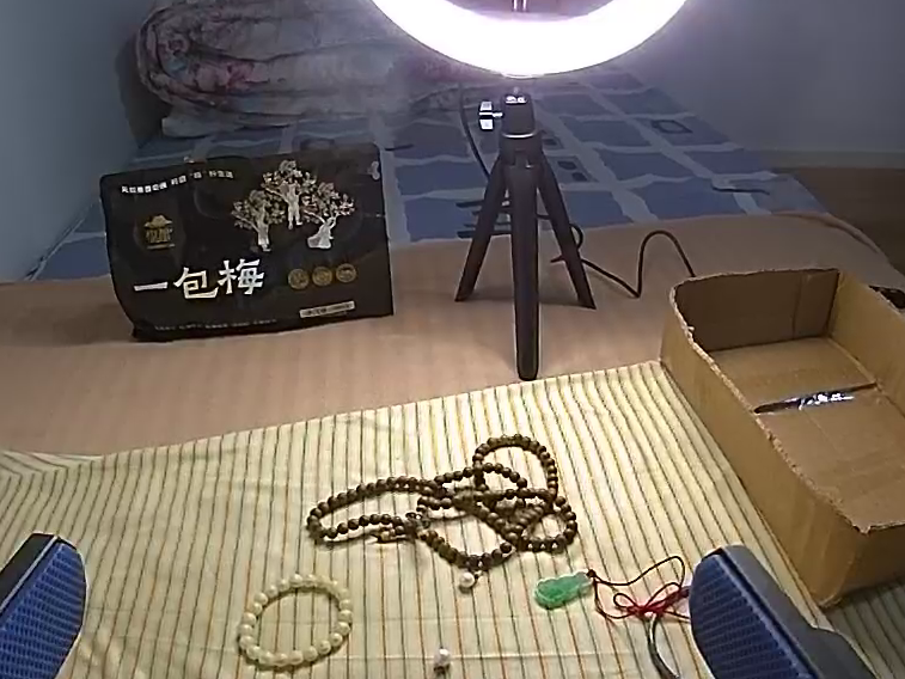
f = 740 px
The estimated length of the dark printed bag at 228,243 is 232 millimeters.
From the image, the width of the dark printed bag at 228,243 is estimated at 146 millimeters.
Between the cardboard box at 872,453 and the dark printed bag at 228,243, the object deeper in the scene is the dark printed bag.
